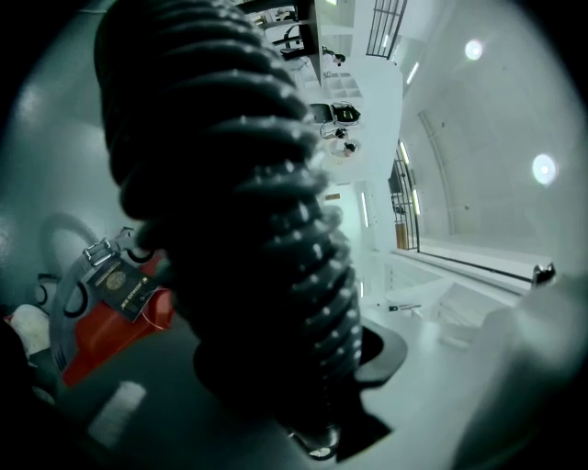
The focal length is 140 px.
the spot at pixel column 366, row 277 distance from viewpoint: 5.1 m.
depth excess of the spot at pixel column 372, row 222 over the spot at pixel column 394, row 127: 2.5 m.
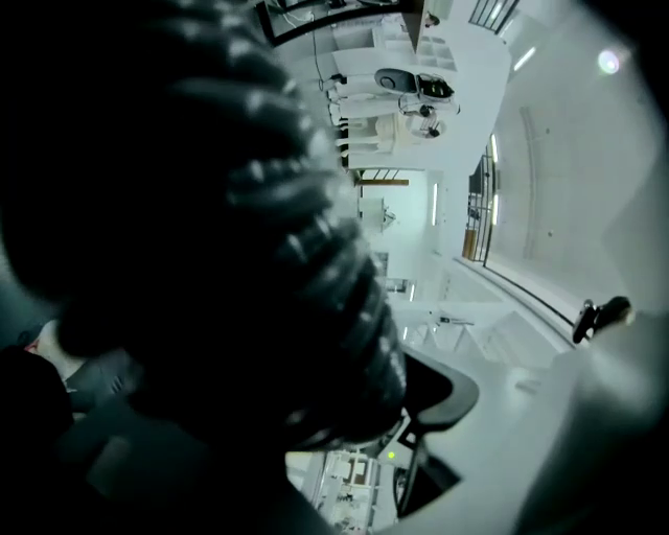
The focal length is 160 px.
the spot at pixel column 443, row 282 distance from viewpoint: 3.9 m.
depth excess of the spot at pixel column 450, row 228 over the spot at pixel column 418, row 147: 1.9 m.
